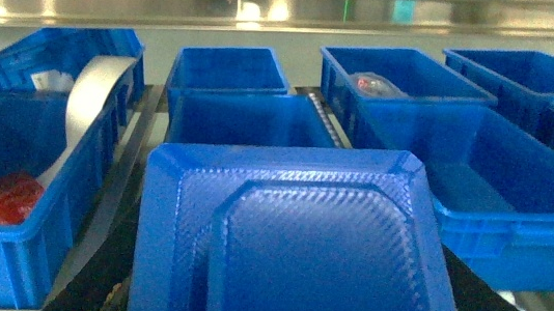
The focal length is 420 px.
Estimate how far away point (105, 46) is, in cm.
106.8
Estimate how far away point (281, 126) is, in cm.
106.2
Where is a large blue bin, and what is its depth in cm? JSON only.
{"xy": [433, 81], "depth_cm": 132.3}
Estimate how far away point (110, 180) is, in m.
0.95
